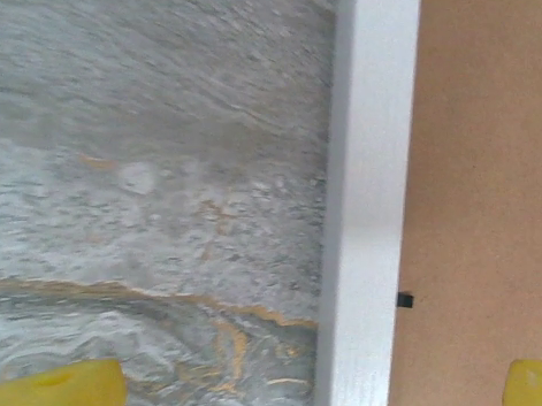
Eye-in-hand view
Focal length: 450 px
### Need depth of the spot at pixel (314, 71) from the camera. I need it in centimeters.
14.6 cm

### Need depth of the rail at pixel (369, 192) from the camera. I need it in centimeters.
13.6 cm

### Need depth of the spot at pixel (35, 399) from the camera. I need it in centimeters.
7.4 cm

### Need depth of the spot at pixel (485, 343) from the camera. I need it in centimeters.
15.9 cm

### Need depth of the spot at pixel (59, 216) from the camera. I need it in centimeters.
14.5 cm

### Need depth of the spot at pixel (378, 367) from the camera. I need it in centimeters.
13.9 cm

